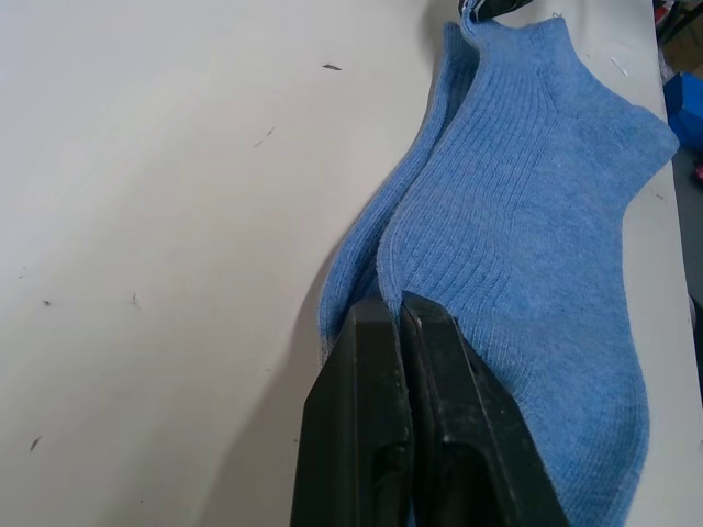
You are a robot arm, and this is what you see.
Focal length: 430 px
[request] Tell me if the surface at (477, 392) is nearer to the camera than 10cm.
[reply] Yes.
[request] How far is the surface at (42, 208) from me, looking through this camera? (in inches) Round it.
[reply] Roughly 4in.
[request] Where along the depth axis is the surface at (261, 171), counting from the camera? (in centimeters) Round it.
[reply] Roughly 13cm.
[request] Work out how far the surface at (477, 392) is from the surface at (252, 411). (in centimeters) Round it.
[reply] Roughly 5cm.
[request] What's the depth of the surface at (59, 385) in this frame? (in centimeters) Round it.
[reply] Roughly 9cm.
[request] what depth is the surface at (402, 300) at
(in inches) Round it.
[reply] Roughly 4in.
